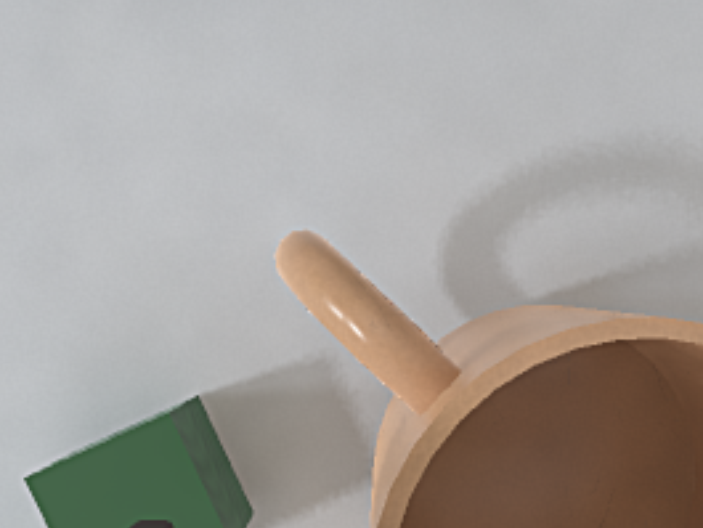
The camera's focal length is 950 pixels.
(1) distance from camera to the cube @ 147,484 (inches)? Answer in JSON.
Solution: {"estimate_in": 7.7}
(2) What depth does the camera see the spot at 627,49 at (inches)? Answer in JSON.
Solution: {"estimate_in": 8.9}
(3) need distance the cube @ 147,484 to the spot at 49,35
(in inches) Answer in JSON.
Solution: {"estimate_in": 4.1}
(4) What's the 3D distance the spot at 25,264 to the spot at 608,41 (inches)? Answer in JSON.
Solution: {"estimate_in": 5.7}
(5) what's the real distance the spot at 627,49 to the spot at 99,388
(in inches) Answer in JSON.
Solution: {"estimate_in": 5.8}
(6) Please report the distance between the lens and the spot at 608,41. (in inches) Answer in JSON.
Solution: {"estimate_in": 8.9}
